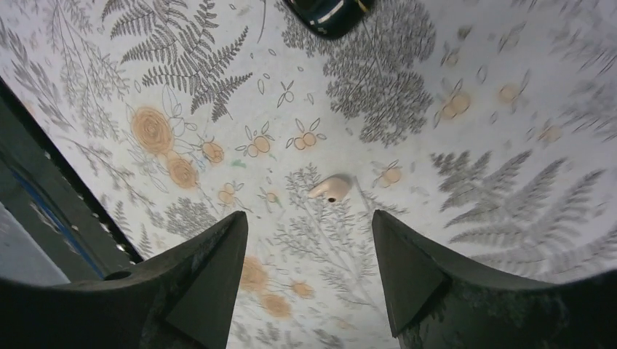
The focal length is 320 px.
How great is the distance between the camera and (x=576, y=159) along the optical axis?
0.570ft

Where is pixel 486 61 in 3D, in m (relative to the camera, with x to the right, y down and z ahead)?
(0.094, -0.063, 0.168)

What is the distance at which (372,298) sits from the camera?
0.255 meters

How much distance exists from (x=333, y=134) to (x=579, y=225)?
15.9 cm

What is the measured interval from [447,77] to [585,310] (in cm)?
16.3

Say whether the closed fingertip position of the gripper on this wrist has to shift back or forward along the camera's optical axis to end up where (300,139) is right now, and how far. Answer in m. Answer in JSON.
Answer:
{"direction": "forward", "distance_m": 0.070}

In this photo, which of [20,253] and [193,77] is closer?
[193,77]

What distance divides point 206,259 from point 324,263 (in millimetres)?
174

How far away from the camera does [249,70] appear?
8.29 inches

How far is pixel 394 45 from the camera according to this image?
0.587 feet

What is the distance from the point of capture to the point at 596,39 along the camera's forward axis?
0.152 metres

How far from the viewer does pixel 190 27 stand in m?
0.211

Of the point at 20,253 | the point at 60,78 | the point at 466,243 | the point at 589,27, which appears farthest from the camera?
the point at 20,253

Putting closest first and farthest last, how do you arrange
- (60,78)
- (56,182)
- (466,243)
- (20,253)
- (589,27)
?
(589,27)
(466,243)
(60,78)
(56,182)
(20,253)

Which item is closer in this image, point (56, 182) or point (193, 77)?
point (193, 77)

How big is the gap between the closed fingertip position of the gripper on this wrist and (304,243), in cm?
11.0

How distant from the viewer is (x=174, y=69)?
227 millimetres

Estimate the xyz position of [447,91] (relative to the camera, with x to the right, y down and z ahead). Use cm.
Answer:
(7.8, -5.0, 18.0)

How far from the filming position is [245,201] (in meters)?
0.255

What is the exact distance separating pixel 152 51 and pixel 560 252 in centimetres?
30.8

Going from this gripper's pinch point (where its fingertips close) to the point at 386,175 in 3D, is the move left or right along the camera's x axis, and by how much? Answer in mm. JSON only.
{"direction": "right", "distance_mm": 51}

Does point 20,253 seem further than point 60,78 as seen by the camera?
Yes

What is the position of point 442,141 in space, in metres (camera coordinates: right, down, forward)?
(0.080, -0.022, 0.192)

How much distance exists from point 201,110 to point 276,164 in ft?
0.226

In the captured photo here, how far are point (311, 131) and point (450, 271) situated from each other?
0.502ft

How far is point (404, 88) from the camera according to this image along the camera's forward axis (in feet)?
0.611

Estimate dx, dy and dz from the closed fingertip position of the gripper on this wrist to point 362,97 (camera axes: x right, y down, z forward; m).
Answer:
(0.033, -0.069, 0.046)
